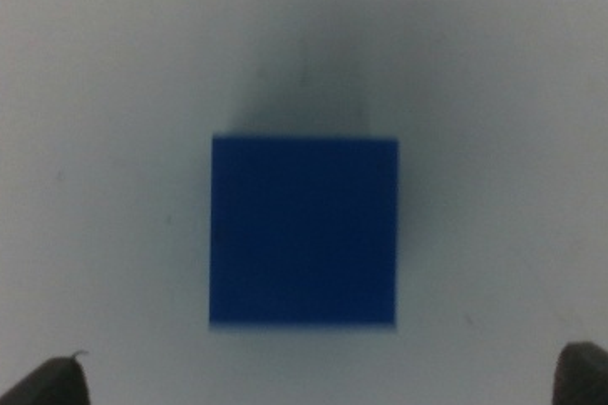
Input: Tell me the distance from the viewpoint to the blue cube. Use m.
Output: It's 0.206 meters away.
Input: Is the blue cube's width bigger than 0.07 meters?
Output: No.
